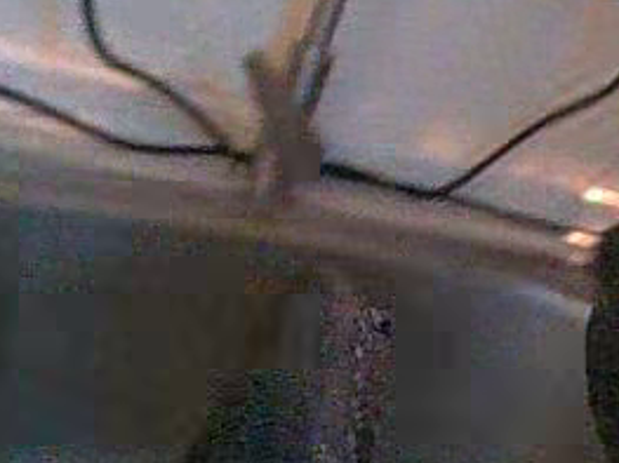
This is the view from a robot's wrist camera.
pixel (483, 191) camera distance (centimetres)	66.2
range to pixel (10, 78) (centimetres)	50.8
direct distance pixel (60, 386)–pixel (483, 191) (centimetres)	32.1
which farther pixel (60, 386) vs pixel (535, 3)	pixel (535, 3)
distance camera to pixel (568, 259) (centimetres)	62.9
